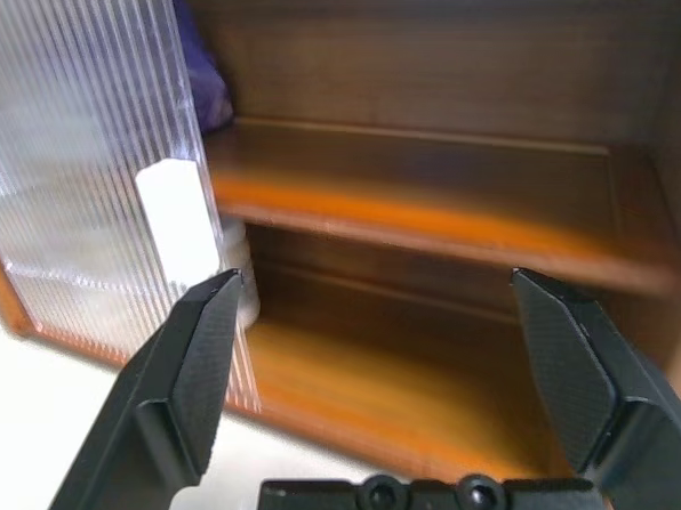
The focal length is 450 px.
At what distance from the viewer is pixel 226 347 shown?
97 mm

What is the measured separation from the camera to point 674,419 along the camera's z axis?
0.218 feet

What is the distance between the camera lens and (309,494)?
6.6 cm

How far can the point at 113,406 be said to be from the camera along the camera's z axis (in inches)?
2.74

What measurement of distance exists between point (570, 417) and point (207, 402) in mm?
67

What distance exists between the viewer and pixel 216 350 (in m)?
0.091

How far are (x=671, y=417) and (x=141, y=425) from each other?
3.16 inches

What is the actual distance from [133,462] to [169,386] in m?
0.012

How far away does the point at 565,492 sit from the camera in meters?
0.063

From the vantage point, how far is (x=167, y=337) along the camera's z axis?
0.081m

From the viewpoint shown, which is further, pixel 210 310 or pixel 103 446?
pixel 210 310

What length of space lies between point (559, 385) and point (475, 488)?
0.106ft

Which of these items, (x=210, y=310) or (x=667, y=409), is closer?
(x=667, y=409)

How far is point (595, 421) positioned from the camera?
7.4cm

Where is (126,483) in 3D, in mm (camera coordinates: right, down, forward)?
(-31, 33, 65)

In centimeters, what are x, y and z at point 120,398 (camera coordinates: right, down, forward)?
(-3.5, 2.3, 7.1)

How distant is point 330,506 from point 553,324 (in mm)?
56

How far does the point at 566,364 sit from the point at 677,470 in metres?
0.023

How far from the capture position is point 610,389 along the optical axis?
0.236 ft

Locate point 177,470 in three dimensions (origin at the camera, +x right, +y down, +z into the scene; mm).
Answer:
(-28, 37, 76)
